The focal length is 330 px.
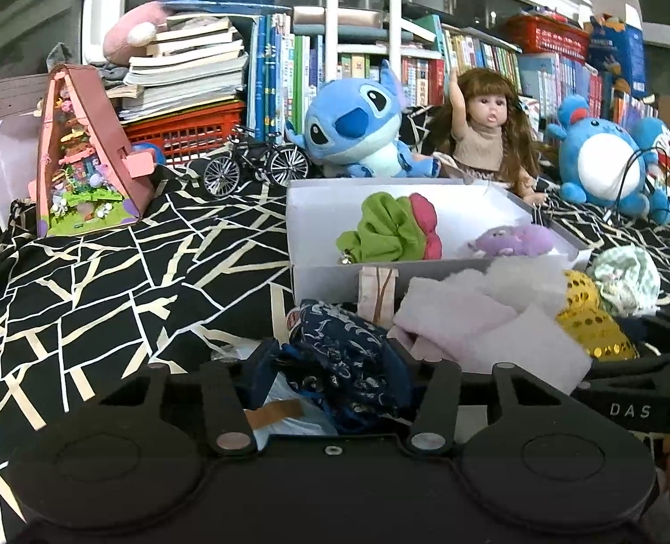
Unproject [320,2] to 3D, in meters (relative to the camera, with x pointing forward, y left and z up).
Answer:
(0.626, 0.036, 0.671)

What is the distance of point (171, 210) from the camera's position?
42.9 centimetres

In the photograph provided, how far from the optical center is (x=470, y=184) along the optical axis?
44.5cm

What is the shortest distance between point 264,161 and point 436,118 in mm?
309

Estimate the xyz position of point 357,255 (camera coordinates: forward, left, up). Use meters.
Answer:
(0.258, -0.018, 0.013)

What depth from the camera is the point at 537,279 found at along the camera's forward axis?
6.70 inches

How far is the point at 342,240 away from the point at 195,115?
34.7 centimetres

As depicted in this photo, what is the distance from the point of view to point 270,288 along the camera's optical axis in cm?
26.5

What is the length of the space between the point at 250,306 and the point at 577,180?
614 millimetres

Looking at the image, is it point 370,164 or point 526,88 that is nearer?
point 370,164

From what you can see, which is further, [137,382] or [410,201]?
[410,201]

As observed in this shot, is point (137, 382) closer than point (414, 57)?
Yes

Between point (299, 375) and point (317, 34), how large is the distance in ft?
1.793

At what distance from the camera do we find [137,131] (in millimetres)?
438

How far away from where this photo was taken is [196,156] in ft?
1.590

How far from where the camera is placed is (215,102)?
436mm

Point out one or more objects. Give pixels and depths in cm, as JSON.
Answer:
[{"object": "doll", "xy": [486, 127], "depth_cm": 47.2}, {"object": "yellow sequined pouch", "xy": [588, 318], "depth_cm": 17.7}, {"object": "toy bicycle", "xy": [255, 163], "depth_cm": 49.0}, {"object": "pink triangular house", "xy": [86, 158], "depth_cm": 33.9}, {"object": "white box", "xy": [317, 276], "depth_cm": 23.3}, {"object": "purple plush", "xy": [513, 245], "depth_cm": 25.6}]

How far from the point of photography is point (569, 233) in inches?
11.71
